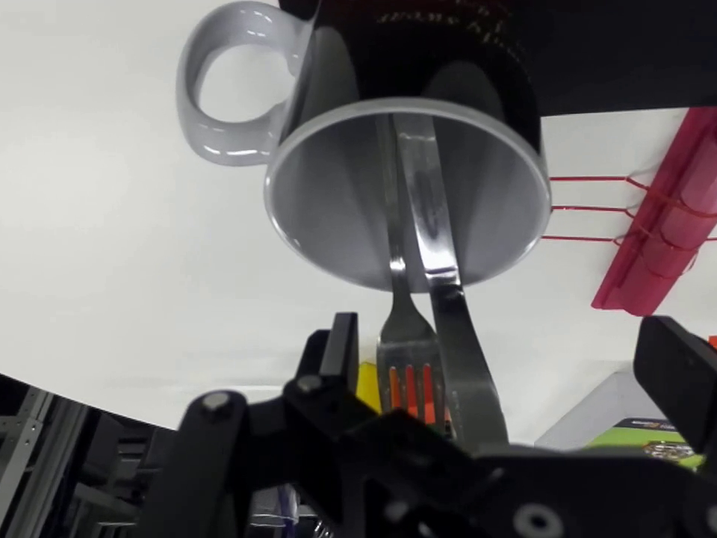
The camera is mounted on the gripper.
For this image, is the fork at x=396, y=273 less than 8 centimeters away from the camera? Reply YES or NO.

NO

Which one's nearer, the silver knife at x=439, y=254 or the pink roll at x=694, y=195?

silver knife

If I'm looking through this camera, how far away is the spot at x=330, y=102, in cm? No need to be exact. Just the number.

14

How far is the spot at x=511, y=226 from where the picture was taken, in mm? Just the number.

167

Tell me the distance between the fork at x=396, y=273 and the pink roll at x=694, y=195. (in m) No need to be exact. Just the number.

0.18

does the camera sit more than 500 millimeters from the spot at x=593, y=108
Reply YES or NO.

NO

